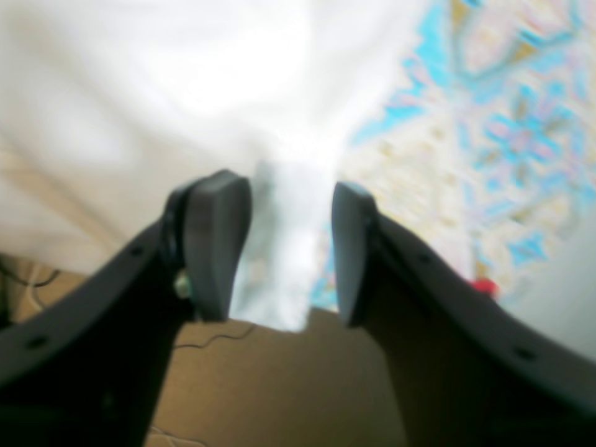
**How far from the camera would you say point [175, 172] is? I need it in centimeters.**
About 18.3 centimeters.

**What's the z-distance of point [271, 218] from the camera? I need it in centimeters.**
Approximately 20.7 centimeters.

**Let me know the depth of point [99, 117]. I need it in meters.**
Looks like 0.164 meters.

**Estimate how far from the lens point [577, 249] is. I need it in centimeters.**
About 28.2 centimeters.

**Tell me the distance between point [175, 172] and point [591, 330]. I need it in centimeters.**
I'd say 39.2 centimeters.

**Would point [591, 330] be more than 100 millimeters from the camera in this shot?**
yep

